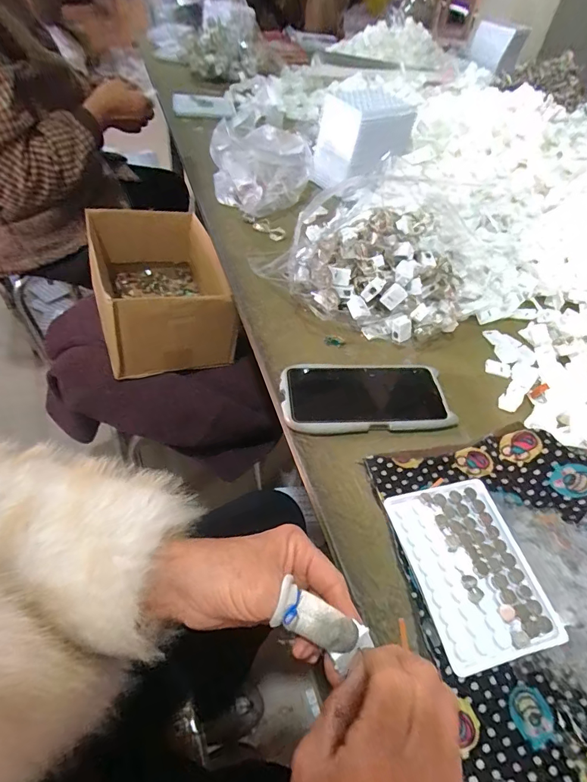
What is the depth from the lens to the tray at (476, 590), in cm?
33.2
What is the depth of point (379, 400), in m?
0.43
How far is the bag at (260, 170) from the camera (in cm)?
64.1
